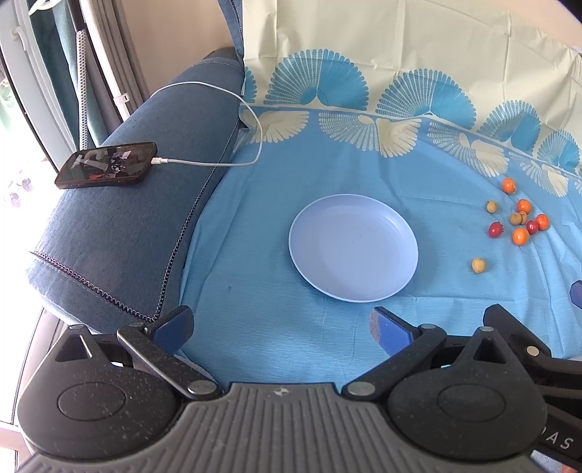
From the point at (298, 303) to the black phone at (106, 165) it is 319 mm.
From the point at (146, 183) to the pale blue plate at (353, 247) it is 305 mm.
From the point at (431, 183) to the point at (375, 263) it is 245 mm.
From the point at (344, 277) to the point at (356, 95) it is 470 mm.
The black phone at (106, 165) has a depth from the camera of 293 mm.
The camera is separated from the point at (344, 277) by 367 mm.
